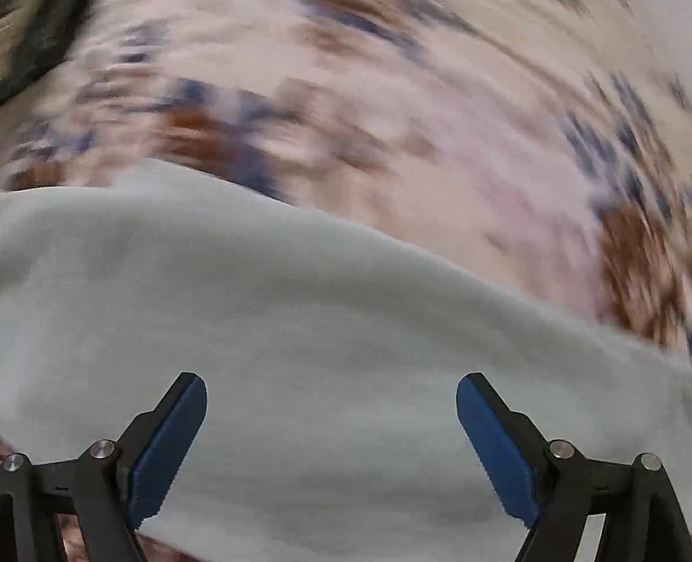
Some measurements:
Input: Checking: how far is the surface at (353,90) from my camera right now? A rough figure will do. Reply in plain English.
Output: Roughly 0.25 metres.
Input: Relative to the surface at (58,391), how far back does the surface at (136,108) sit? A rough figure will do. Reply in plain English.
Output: My estimate is 0.09 metres.
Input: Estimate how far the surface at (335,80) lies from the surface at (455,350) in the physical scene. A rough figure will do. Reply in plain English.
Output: Around 0.22 metres, point to point.
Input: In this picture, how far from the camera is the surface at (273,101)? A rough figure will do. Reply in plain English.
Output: I'd estimate 0.25 metres.
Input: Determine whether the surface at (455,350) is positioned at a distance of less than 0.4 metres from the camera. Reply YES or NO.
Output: YES
